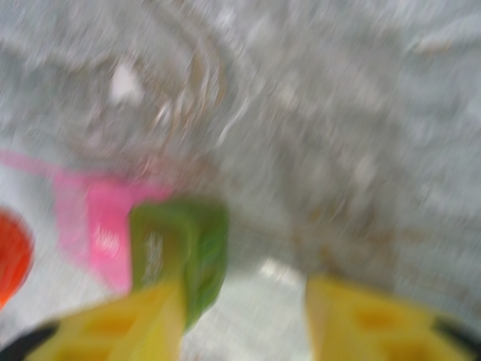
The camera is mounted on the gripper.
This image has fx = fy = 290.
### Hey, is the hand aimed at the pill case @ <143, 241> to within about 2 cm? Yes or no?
No

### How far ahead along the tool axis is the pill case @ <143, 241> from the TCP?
1.2 cm

